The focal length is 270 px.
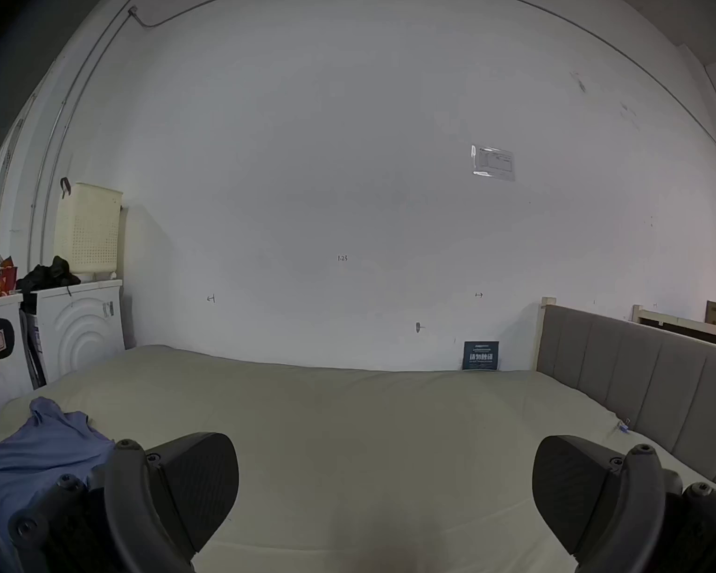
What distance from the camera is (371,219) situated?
3.649ft

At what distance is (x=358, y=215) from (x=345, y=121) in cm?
47.1

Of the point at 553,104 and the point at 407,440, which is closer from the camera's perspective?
the point at 407,440

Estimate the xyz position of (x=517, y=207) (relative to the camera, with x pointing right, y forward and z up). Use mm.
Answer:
(739, 1069, 391)

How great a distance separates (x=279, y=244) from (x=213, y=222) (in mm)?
377

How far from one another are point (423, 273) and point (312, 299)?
491mm

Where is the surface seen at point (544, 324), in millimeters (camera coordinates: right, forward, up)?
(837, 985, -160)

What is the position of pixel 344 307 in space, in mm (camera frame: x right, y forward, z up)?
(-58, 1136, -91)

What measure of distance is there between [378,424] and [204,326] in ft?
3.259

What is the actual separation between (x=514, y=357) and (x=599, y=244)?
0.821 meters

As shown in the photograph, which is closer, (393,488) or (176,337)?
(393,488)

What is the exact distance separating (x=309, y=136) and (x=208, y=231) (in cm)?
64.9

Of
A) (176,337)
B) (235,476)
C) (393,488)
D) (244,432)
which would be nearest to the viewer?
(235,476)

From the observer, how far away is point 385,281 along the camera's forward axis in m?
1.122

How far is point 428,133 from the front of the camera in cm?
107.6

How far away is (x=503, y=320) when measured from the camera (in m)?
1.099

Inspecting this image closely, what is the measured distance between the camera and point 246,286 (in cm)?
115.9

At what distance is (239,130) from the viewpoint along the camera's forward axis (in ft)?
3.681

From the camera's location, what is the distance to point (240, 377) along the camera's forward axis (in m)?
0.929

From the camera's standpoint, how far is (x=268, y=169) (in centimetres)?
112.5

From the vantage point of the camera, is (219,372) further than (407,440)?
Yes

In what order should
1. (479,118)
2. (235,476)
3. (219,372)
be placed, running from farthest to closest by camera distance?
(479,118) > (219,372) > (235,476)

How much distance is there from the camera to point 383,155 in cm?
109.4
